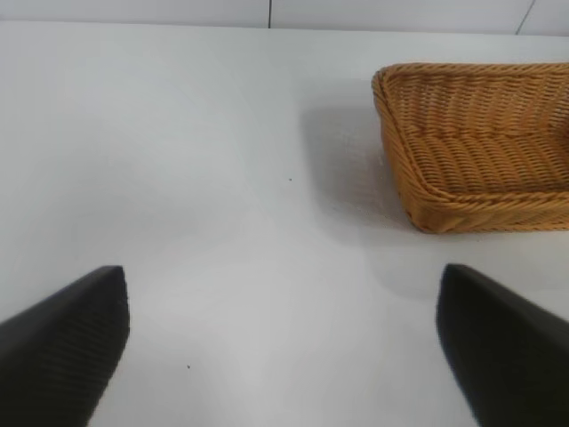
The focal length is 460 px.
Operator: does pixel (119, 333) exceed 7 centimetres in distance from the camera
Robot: Yes
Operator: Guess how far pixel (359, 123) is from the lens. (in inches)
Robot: 21.9 inches
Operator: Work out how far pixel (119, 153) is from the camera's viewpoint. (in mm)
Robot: 497 millimetres
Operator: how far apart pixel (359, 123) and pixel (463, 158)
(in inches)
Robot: 5.0 inches
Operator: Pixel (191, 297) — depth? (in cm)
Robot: 40.1 centimetres
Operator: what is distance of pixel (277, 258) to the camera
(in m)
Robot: 0.432 metres
